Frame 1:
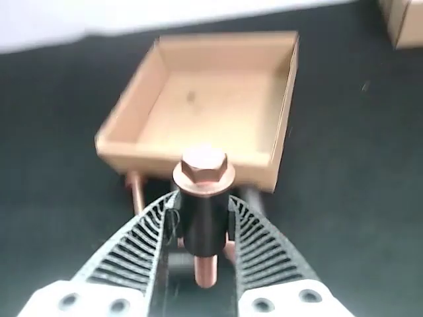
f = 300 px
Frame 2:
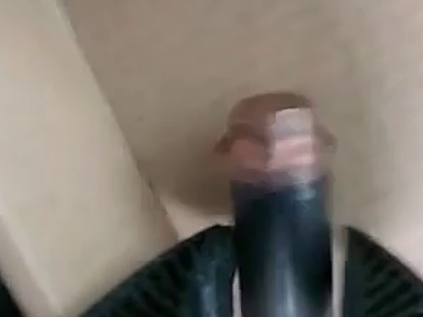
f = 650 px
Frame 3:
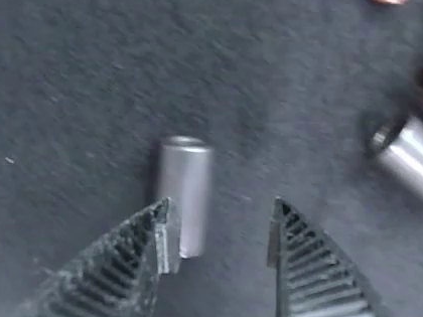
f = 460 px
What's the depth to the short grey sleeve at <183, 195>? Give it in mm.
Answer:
156 millimetres.
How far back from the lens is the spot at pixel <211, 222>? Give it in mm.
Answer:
The camera is 161 millimetres from the spot at pixel <211, 222>.
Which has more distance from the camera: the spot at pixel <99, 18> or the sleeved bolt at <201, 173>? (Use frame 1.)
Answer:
It's the spot at pixel <99, 18>.
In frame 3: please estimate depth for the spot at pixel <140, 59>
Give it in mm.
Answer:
The depth is 148 millimetres.
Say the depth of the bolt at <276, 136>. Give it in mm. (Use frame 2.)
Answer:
The camera is 115 millimetres from the bolt at <276, 136>.
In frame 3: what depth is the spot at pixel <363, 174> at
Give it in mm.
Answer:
The spot at pixel <363, 174> sits about 153 millimetres away.
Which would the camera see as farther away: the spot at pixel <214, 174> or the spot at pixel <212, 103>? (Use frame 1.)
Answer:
Looks like the spot at pixel <212, 103>.
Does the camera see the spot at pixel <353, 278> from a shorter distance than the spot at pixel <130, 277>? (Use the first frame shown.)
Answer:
Nope.
